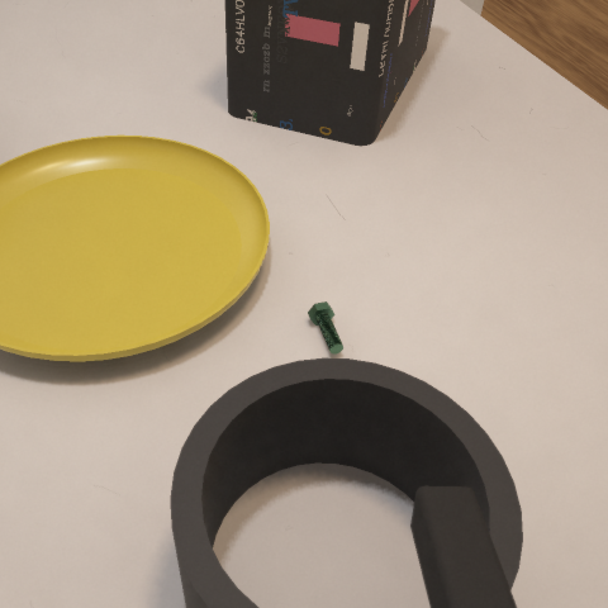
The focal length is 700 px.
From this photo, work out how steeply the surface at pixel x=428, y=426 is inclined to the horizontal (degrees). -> 90
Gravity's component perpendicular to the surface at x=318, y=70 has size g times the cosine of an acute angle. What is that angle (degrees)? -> 90
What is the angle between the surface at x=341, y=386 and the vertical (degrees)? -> 0
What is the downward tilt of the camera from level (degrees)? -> 45
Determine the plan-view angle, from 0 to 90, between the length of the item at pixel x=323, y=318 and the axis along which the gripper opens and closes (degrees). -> 75
